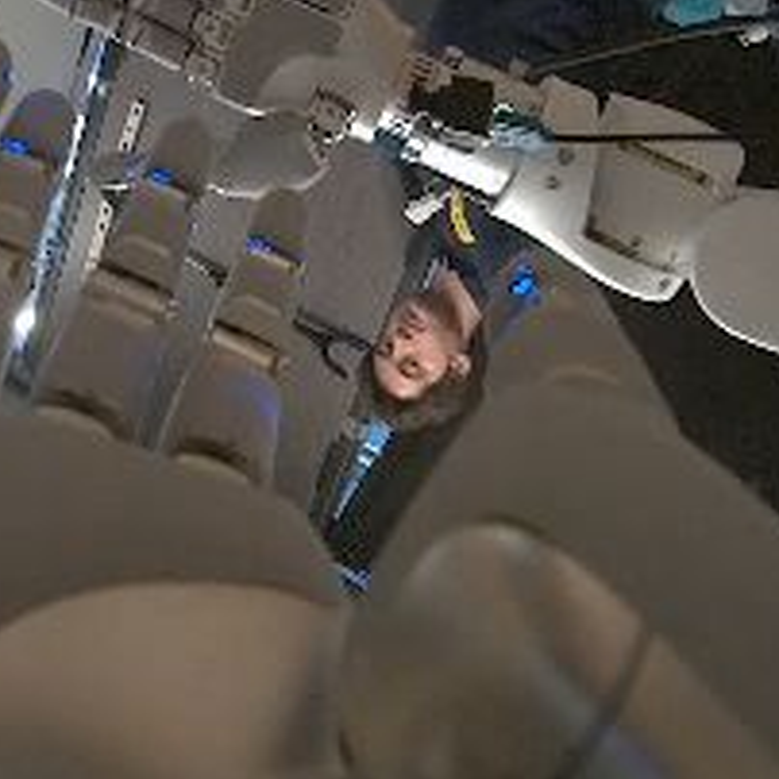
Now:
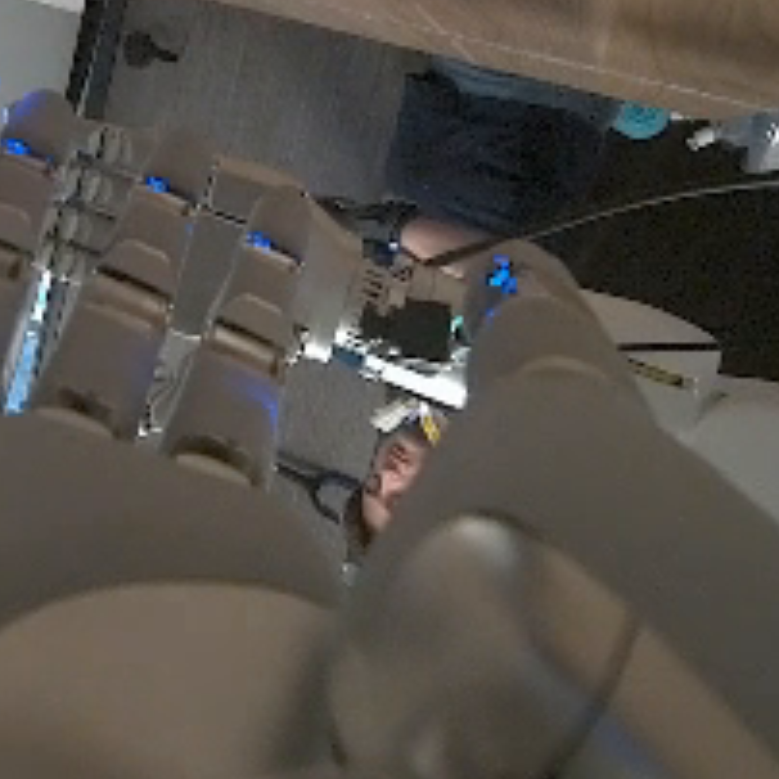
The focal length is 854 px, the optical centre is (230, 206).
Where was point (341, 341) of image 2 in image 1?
[385, 122]
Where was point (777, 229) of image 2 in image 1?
out of view
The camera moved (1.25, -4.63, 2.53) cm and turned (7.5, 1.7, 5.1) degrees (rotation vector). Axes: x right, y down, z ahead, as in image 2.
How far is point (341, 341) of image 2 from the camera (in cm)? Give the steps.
In image 1: (385, 122)
Lens distortion: small, but non-square pixels can throw off triangulation
Depth by eye: about 38.2 cm
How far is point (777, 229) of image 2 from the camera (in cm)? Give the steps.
In image 1: out of view, so can't triangulate
Depth by eye: about 172.8 cm
